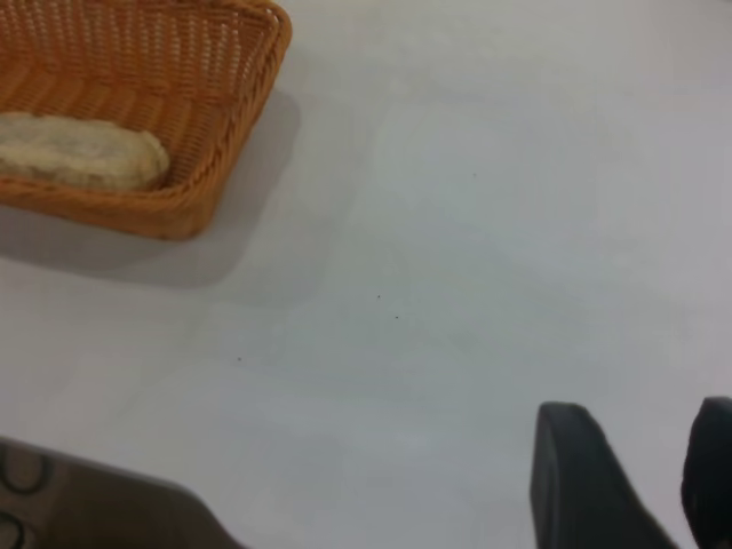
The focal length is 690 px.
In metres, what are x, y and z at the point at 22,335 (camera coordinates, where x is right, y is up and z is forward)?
(-0.223, -0.037, 0.463)

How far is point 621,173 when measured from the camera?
554 mm

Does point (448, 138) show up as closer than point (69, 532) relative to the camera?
No

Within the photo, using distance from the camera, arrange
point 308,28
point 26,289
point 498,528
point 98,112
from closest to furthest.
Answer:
point 498,528 → point 26,289 → point 98,112 → point 308,28

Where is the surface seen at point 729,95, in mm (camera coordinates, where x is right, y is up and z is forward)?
(317, 159, 604)

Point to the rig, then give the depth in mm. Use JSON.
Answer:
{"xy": [92, 502], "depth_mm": 438}

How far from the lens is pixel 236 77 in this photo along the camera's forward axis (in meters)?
0.54

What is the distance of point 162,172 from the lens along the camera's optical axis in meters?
0.50

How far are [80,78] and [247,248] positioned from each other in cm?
21.1

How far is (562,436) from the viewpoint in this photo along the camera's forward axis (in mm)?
111

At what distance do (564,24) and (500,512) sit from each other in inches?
17.68

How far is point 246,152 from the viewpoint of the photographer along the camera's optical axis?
1.809ft

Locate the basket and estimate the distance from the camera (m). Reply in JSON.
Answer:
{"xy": [217, 103], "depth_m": 0.556}

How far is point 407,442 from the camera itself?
1.428 feet

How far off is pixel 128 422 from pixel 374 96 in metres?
0.33

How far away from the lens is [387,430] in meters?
0.44

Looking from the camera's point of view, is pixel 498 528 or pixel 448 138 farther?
pixel 448 138

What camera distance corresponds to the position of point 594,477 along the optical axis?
0.10 metres

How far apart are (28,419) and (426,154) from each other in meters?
0.34
